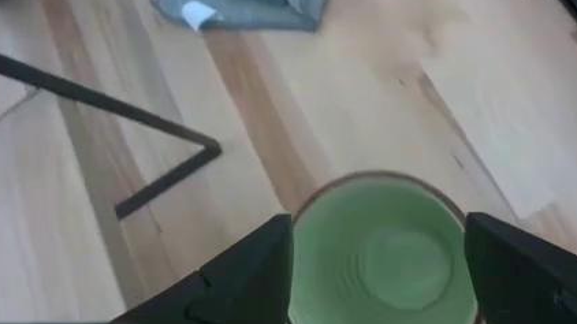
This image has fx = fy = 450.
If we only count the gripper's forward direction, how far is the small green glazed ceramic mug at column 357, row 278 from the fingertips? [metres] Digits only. 0.133
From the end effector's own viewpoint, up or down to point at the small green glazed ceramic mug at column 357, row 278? down
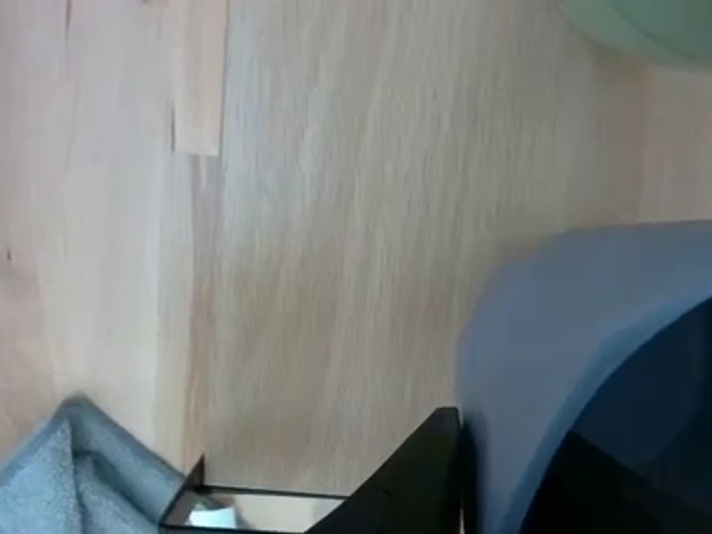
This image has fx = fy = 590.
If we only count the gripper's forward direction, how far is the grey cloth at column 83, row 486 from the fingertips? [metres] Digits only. 0.153
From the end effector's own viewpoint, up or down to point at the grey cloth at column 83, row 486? down
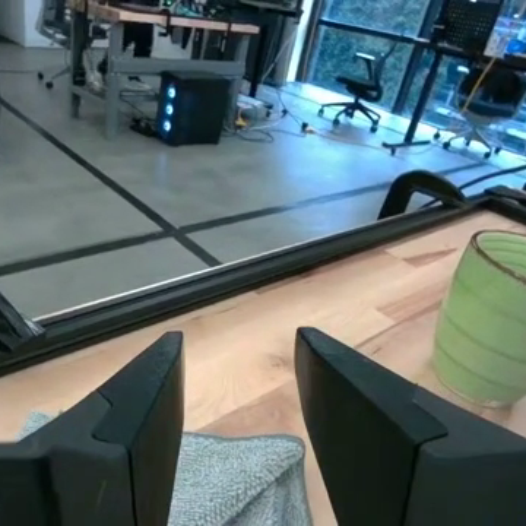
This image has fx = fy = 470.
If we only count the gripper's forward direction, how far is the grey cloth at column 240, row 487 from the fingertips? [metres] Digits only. 0.081
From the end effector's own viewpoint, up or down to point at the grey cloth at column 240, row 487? down
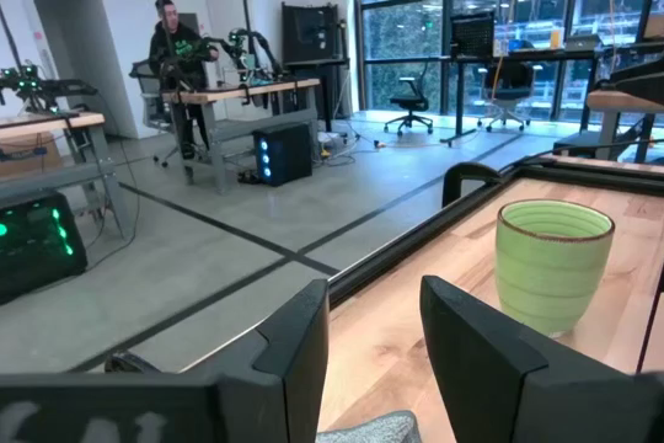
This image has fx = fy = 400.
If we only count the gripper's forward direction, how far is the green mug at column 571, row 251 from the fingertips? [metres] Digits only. 0.179
